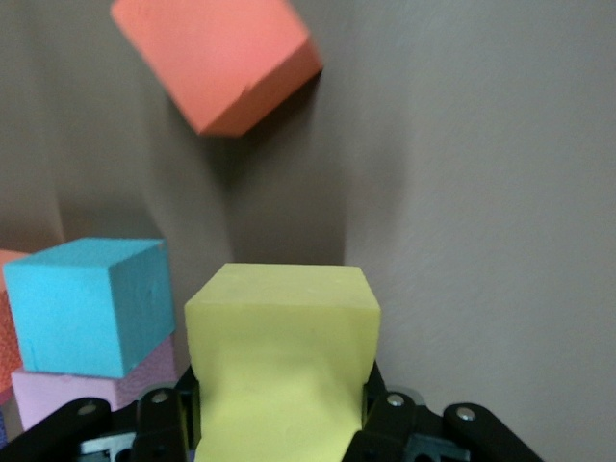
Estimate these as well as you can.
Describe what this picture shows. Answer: A black gripper is around a yellow block on a plain grey surface, with a coral-orange block above it and blue, purple and reddish blocks grouped at the left.
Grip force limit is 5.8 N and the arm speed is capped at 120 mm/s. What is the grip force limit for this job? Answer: The grip force limit is 5.8 N.
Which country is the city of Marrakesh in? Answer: Marrakesh is in Morocco.
Give an estimate of the distance between the yellow block at pixel <283, 337> and pixel <143, 301>. (in mm) Answer: 126 millimetres
What's the camera depth reading for pixel <179, 166>, in mm? Answer: 224 millimetres
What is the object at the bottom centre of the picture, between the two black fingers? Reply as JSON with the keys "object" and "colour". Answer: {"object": "block", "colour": "yellow"}
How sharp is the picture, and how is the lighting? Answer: Slightly soft, with dim, uneven lighting
